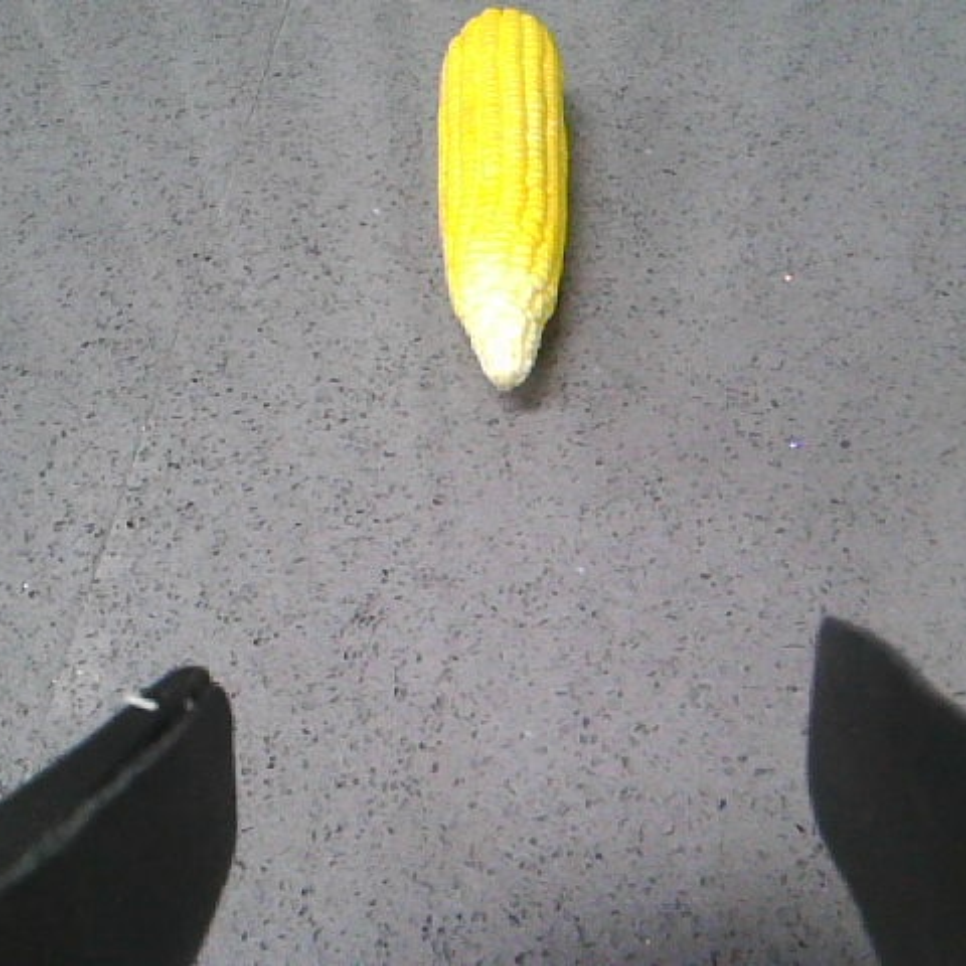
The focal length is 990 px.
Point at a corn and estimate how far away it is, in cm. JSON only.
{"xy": [504, 139], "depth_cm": 36.0}
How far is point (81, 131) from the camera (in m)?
0.44
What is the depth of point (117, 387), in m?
0.35
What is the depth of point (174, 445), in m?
0.33
